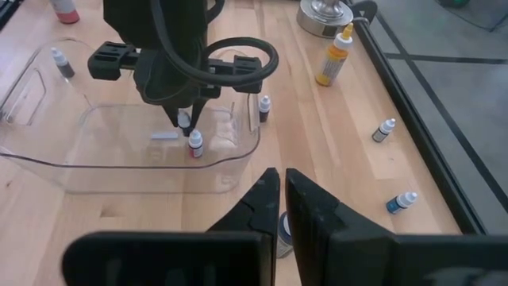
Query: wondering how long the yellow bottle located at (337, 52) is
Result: Around 0.111 m
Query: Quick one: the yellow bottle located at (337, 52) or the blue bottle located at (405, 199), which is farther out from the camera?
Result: The yellow bottle
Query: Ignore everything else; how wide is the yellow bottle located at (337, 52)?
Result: Around 0.035 m
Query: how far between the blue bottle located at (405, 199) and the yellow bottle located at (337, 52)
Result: Around 0.251 m
